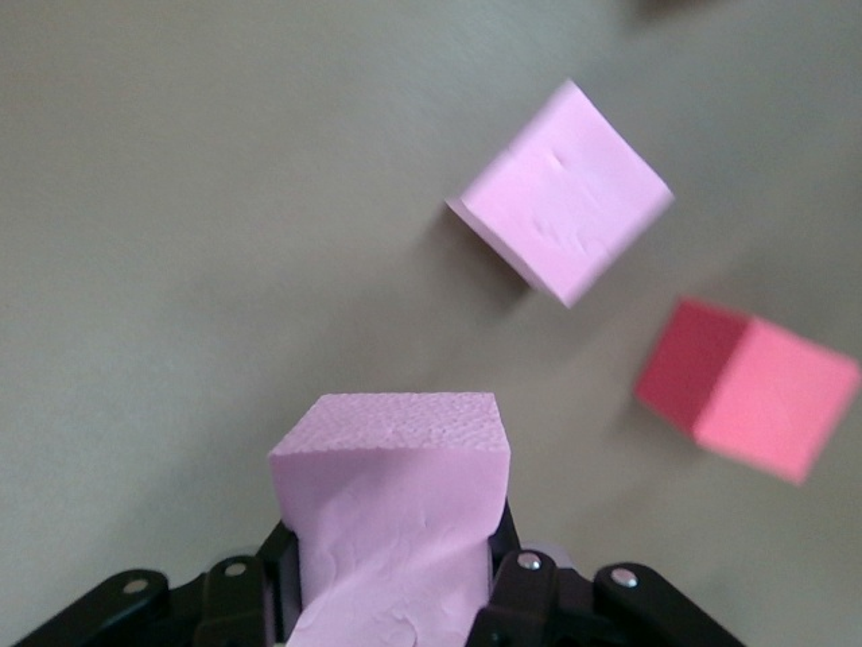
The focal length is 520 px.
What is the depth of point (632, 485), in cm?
30.5
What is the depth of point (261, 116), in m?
0.243
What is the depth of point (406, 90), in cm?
24.6
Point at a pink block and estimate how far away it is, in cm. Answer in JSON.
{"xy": [758, 394], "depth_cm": 23.5}
